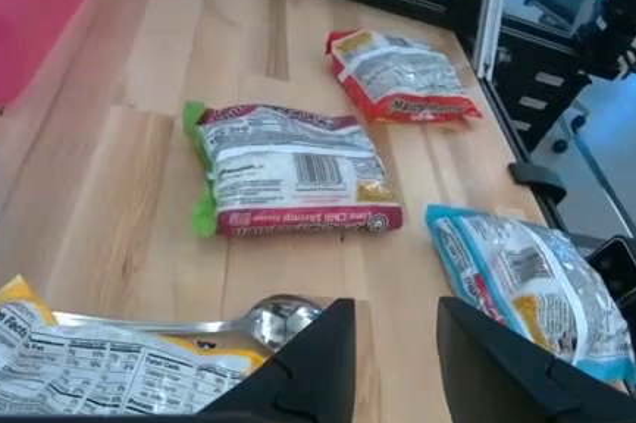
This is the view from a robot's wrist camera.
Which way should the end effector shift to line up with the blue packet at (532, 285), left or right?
Going by the photo, right.

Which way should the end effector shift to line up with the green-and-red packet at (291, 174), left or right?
Going by the photo, left.

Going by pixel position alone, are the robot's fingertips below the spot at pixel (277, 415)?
No.

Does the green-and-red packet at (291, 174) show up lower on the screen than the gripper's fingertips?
No.

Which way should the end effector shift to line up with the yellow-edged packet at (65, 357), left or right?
Going by the photo, left.

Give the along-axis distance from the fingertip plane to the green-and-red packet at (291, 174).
7.6 inches ahead.

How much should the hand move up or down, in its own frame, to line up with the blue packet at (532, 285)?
The TCP, moving up or down in the gripper's own frame to center on the blue packet at (532, 285), needs to go 3.0 inches down.

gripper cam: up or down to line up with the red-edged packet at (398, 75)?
The gripper should go up.

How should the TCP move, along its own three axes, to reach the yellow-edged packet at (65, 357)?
You'd move 5.1 inches left, 2.2 inches down and 2.5 inches forward.

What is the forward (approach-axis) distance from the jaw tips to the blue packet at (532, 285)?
Approximately 6.9 inches.

